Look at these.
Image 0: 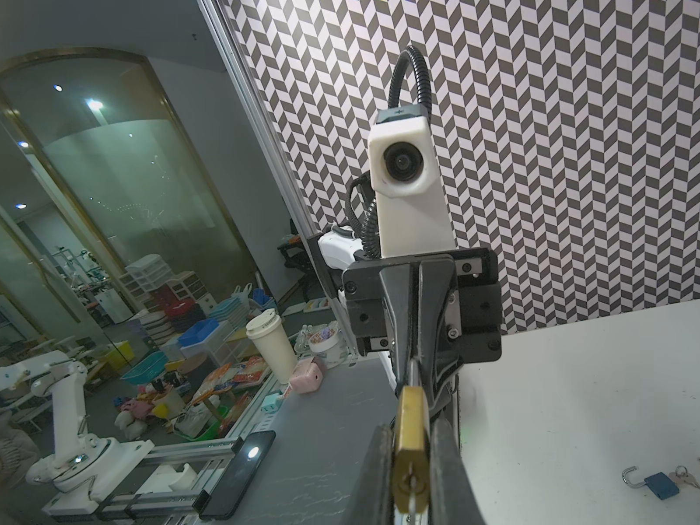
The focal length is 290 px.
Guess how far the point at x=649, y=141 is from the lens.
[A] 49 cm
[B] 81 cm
[A]
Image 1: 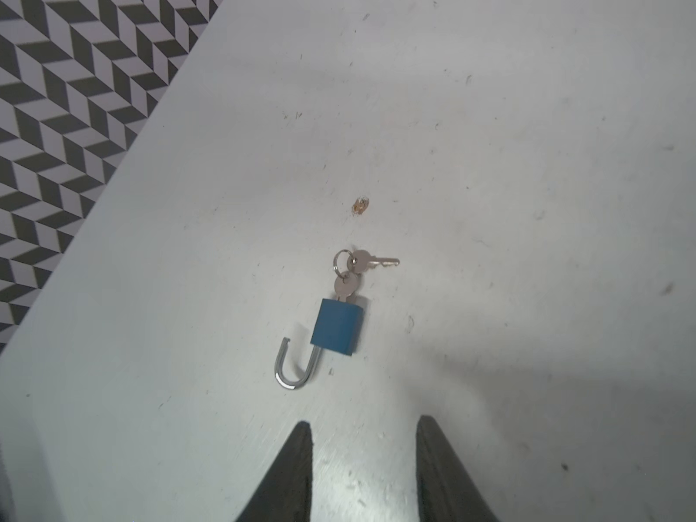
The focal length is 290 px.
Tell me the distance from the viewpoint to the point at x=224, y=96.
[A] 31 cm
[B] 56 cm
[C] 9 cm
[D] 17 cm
[A]
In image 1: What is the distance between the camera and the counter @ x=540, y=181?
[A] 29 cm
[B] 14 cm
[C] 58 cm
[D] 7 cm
[B]
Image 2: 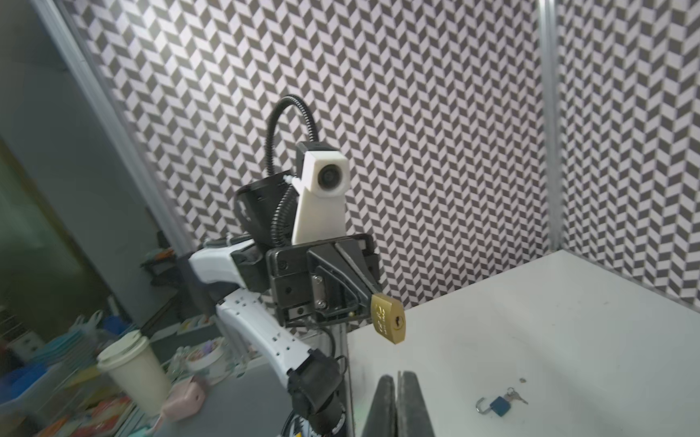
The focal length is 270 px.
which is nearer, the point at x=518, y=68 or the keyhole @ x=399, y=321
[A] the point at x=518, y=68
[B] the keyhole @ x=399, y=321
[B]
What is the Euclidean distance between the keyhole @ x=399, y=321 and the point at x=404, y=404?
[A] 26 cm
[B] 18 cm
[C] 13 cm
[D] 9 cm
[D]
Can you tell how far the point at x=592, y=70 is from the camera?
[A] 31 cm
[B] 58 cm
[B]
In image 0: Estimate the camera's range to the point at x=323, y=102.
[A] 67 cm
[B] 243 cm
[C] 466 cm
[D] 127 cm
[A]
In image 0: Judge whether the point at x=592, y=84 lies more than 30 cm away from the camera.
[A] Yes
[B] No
[A]
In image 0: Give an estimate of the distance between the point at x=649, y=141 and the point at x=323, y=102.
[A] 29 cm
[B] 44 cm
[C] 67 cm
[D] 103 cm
[C]
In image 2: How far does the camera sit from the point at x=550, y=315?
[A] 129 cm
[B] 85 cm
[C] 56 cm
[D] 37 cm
[C]
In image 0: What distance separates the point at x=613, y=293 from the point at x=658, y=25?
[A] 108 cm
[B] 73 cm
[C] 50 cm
[C]
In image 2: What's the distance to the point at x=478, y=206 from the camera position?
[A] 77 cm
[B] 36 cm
[A]
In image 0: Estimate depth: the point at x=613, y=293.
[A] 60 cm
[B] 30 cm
[A]
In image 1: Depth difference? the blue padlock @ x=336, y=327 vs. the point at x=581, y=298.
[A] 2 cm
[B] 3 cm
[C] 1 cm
[B]
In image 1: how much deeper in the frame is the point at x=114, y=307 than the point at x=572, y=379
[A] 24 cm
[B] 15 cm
[B]
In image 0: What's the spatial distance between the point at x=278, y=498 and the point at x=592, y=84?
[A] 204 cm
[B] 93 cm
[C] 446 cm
[B]
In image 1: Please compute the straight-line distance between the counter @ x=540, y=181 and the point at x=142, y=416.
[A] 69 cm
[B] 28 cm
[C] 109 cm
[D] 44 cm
[B]
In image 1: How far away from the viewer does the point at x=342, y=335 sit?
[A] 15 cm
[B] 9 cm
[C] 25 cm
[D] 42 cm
[A]
